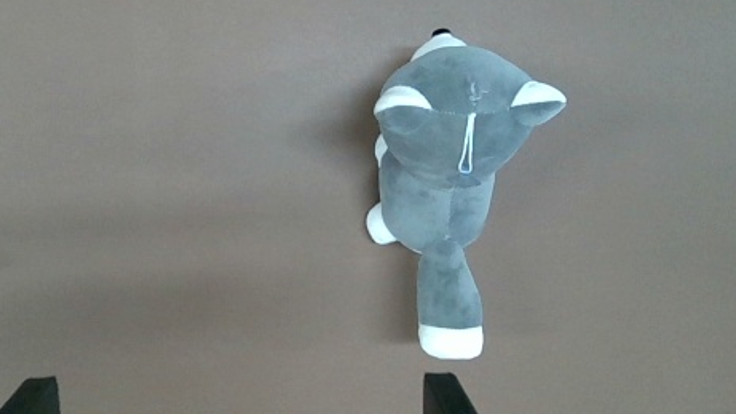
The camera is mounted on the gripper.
What's the spacing between the jaw tips and the husky plush seen at column 459, row 109?
a: 54.7 cm
b: 20.0 cm
c: 12.1 cm
d: 33.1 cm
Answer: d: 33.1 cm
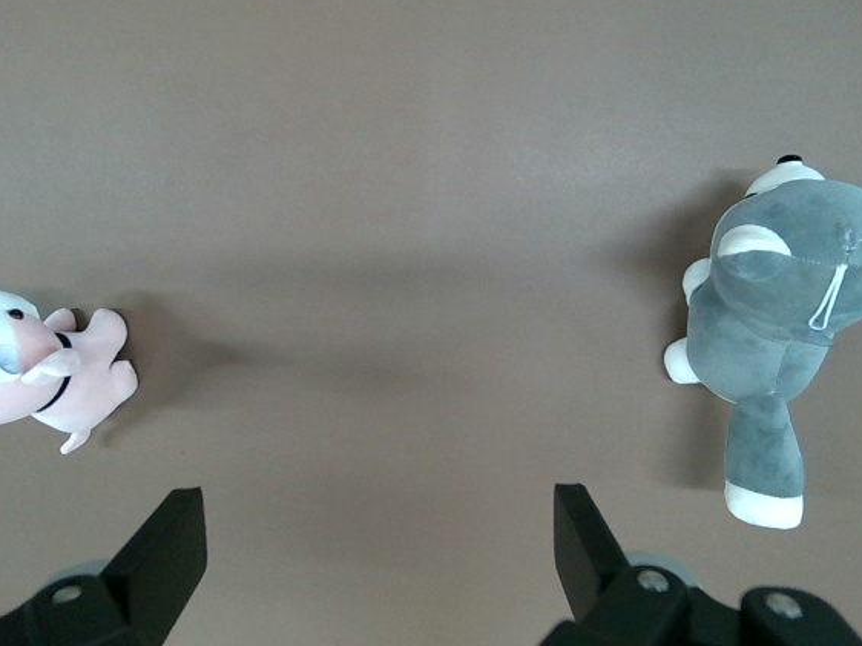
What's the spacing between the jaw tips and the smaller pale pink-and-white animal plush seen at column 2, row 365?
a: 308.8 cm
b: 82.5 cm
c: 159.6 cm
d: 42.6 cm
Answer: d: 42.6 cm
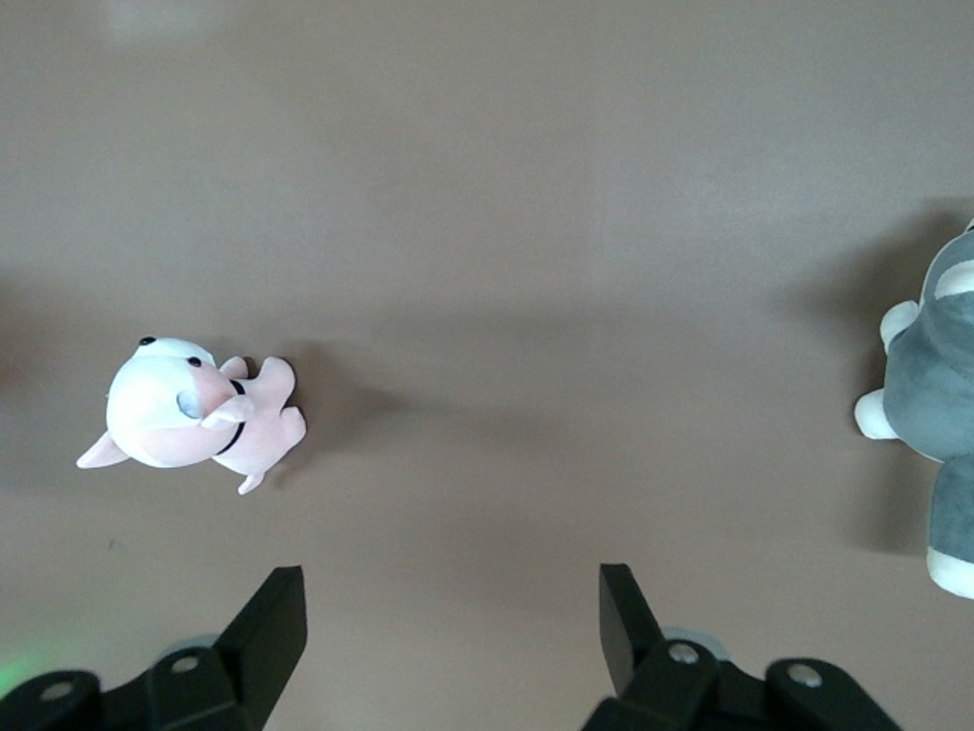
What's the spacing between the jaw tips and the smaller pale pink-and-white animal plush seen at column 180, row 411?
a: 80.0 cm
b: 56.0 cm
c: 39.2 cm
Answer: c: 39.2 cm
